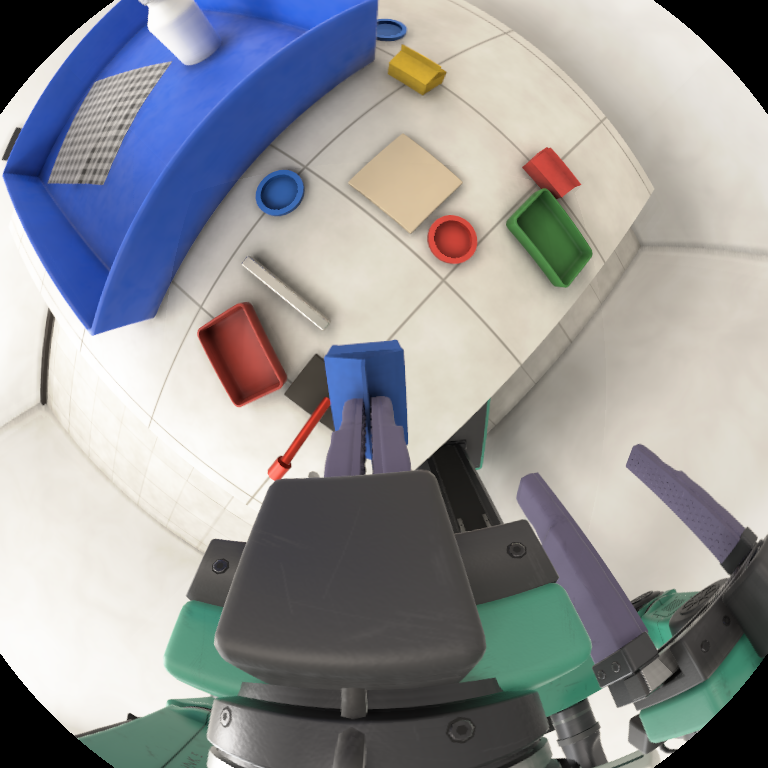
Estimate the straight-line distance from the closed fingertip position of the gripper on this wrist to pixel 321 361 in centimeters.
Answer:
23.1

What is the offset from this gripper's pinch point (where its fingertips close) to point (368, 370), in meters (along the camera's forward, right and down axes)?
(-0.008, 0.000, -0.023)

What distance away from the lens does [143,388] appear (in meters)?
0.384

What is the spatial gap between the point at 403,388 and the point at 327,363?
0.050 m

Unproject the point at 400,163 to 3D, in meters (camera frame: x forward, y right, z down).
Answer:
(0.293, 0.022, -0.290)

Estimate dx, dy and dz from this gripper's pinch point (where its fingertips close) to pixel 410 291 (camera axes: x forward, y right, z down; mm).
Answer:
(195, 45, -139)

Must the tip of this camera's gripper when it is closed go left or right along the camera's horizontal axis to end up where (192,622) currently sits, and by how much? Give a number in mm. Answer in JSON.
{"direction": "left", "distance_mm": 29}

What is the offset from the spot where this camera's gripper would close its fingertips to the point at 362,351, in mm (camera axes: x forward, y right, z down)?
(3, -4, -35)

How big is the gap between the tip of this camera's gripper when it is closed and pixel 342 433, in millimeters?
44

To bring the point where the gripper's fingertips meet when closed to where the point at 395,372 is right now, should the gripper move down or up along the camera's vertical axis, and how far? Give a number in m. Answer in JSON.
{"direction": "up", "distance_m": 0.023}

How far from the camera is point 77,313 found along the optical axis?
0.662 feet

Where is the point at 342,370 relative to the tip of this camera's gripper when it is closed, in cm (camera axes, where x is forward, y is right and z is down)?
(-0.2, -1.5, -2.4)

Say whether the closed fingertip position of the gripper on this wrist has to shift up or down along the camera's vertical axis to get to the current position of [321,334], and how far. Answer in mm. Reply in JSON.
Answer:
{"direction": "up", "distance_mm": 83}

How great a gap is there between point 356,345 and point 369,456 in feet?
0.242

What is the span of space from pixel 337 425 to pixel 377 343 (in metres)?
0.061

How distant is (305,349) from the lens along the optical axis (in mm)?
382

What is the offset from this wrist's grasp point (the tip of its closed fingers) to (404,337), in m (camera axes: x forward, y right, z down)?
(0.216, 0.037, -0.080)

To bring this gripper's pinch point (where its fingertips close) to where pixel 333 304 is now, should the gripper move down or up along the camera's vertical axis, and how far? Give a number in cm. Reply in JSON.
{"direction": "up", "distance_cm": 12.2}

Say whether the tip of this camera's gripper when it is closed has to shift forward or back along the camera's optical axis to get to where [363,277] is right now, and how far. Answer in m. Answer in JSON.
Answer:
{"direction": "forward", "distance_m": 0.185}

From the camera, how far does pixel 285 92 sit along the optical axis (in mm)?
193
